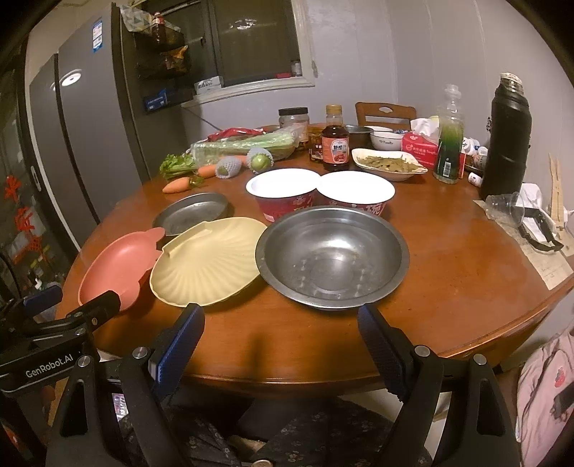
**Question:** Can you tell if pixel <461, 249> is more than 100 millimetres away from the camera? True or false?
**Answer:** True

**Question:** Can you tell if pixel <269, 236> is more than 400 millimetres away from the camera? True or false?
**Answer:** False

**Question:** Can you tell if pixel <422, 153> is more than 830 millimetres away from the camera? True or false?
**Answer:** False

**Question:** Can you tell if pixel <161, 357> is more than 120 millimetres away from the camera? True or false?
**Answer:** False

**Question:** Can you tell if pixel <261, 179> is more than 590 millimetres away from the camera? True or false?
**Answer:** False

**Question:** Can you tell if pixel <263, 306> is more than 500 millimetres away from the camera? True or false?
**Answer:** False

